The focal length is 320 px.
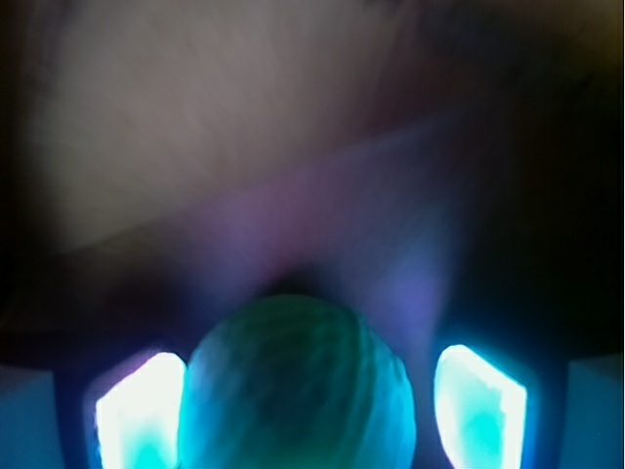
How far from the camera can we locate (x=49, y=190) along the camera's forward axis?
0.232 feet

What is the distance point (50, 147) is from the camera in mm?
66
